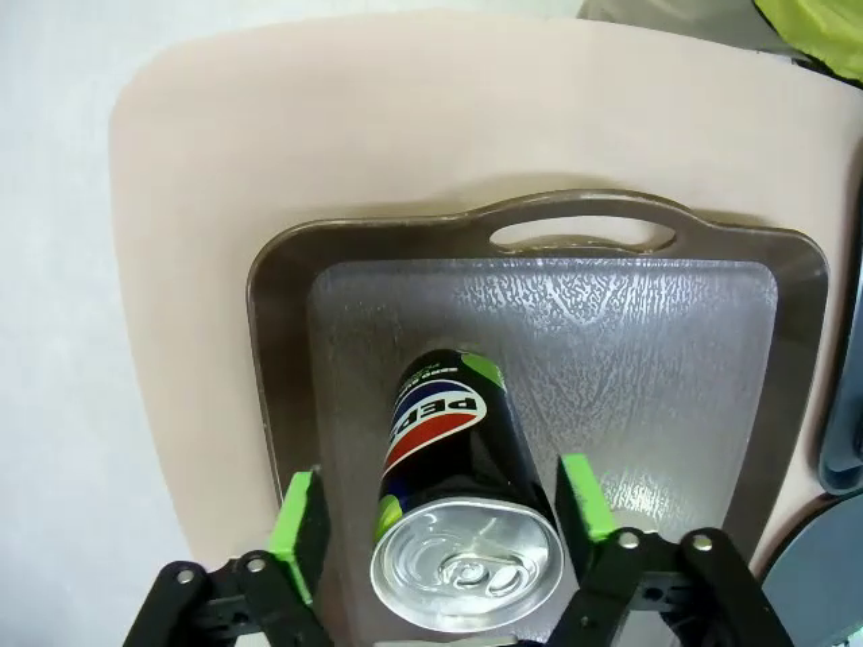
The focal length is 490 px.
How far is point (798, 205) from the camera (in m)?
0.208
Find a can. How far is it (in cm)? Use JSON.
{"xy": [468, 549], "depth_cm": 11.2}
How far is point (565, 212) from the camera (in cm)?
18.0
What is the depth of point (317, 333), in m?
0.221
